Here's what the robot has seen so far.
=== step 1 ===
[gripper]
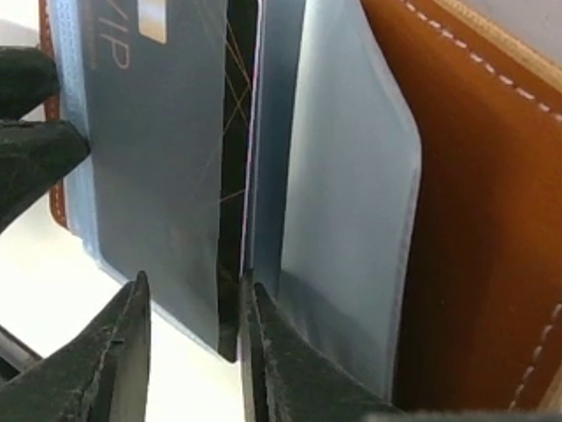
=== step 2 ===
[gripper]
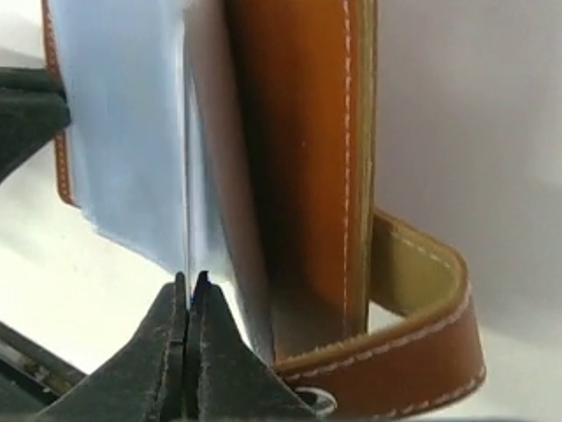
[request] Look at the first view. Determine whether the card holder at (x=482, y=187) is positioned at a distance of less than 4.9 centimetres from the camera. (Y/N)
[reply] N
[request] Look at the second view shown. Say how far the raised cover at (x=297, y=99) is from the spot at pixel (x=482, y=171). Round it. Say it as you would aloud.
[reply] Five centimetres
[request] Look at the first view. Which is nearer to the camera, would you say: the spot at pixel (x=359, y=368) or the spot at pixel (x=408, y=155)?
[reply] The spot at pixel (x=408, y=155)
